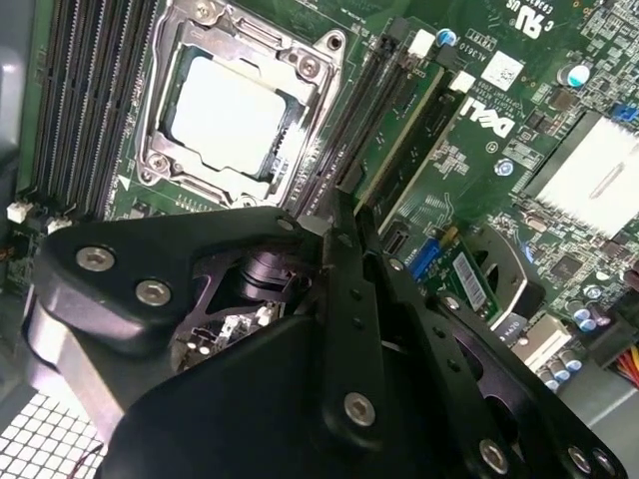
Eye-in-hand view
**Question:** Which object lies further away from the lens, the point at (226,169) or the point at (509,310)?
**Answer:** The point at (226,169)

